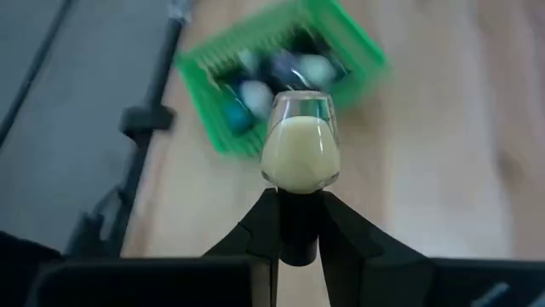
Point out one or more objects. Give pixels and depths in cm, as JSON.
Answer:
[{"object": "cream nail polish bottle", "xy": [299, 153], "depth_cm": 8.1}]

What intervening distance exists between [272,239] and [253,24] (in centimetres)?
25.1

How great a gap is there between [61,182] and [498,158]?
56.48 inches

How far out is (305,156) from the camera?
0.266ft

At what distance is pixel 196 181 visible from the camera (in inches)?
10.23

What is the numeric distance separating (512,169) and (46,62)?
1.920 metres

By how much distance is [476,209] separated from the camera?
0.691 ft

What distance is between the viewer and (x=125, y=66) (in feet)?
4.292

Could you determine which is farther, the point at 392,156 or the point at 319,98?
the point at 392,156

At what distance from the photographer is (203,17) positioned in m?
0.333

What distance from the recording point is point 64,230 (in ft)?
3.521

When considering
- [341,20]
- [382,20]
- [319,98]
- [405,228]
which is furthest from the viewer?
[382,20]

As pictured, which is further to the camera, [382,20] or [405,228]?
[382,20]

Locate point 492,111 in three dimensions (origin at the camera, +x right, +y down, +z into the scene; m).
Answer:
(0.189, -0.037, 0.235)

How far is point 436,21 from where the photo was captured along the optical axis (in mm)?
275

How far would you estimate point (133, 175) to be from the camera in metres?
0.272

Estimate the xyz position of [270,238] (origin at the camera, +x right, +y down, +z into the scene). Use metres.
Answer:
(-0.001, 0.020, 0.066)

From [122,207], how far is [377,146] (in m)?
0.244
